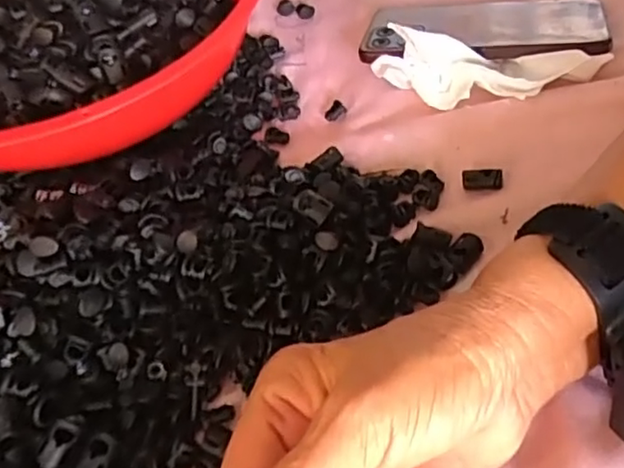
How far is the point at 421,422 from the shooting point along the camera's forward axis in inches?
7.80

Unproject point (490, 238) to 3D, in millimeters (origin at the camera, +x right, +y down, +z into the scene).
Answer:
(94, 2, 319)

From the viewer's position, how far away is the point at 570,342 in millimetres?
231

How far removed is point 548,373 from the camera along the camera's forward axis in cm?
22.9

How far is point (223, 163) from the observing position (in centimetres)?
38.1

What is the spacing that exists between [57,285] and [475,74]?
0.784ft

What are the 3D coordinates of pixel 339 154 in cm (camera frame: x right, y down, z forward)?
(1.7, -4.6, 35.7)

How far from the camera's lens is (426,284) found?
0.311 m

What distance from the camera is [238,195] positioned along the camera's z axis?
34.5 centimetres

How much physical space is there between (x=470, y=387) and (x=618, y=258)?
0.076 metres

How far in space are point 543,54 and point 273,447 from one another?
0.267m

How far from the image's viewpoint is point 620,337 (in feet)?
0.746

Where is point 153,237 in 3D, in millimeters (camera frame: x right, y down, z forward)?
(-71, -1, 324)

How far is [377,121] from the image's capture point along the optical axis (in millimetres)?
379

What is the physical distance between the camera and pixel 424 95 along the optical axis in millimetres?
376
